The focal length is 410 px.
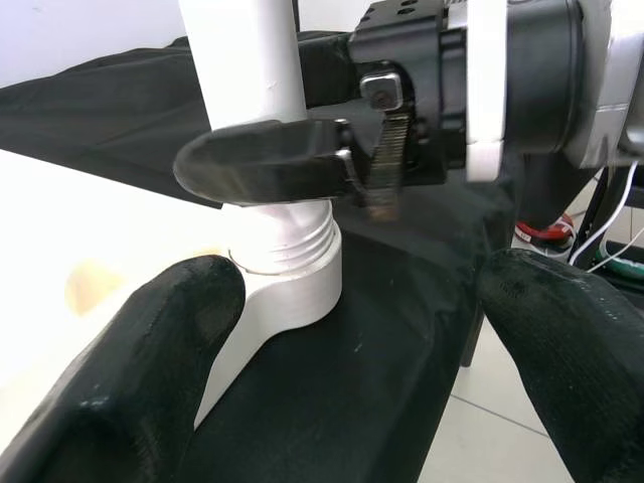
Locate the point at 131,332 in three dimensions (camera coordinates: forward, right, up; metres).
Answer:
(0.064, -0.030, -0.015)

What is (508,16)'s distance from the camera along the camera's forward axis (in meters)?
0.111

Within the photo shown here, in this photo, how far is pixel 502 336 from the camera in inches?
3.52

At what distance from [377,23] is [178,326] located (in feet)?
0.335

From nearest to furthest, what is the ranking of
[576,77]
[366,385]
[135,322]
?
1. [135,322]
2. [576,77]
3. [366,385]

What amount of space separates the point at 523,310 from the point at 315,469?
0.105m

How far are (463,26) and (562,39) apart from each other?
1.01 inches

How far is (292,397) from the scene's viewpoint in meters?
0.171

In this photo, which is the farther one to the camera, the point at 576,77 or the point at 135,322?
the point at 576,77

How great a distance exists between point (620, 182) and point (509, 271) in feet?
2.354

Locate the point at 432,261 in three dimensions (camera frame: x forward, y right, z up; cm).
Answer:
(23.0, 6.1, -1.3)

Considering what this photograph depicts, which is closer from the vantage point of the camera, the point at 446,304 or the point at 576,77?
the point at 576,77

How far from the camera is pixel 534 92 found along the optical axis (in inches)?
4.41

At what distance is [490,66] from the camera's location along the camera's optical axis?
11.1 centimetres

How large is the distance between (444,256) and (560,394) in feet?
0.542

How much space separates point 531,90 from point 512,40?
0.046ft

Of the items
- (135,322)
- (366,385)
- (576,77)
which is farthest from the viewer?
(366,385)

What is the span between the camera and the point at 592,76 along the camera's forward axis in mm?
106

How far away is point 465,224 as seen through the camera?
0.253 meters

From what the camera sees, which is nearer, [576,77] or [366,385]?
[576,77]

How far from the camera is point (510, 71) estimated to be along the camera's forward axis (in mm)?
111

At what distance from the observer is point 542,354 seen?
75 millimetres

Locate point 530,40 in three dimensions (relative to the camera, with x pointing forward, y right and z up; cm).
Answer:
(11.0, 5.5, 5.3)
